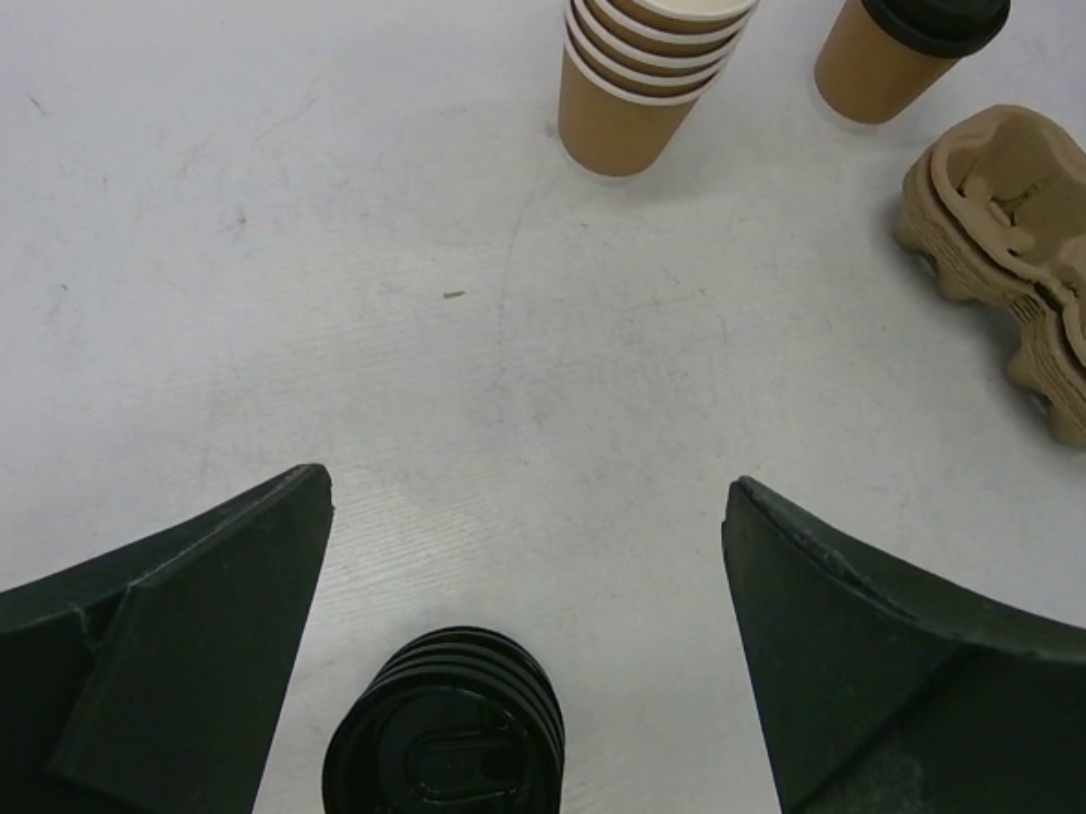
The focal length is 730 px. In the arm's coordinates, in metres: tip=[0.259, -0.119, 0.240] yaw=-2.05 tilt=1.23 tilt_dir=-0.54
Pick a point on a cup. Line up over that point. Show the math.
Cup: pixel (917, 13)
Spot straight below the gripper: (470, 586)
Offset right in the picture ≈ 0.219 m
Offset up in the picture ≈ 0.295 m
Picture right, in the arm's axes = (cos(yaw), sin(yaw)) = (cos(-2.05), sin(-2.05)) = (-0.461, -0.887)
Picture up, in the arm's axes = (-sin(yaw), cos(yaw)) = (0.887, -0.461)
Move = offset right × picture right + offset up × picture up = 0.219 × (-0.461, -0.887) + 0.295 × (0.887, -0.461) = (0.161, -0.330) m
New position = tip + move = (0.259, -0.119) + (0.161, -0.330) = (0.420, -0.449) m
Length of the move = √(0.161² + (-0.330)²) = 0.367 m
Lined up already (within 0.02 m)? 0.367 ≥ 0.02, so no
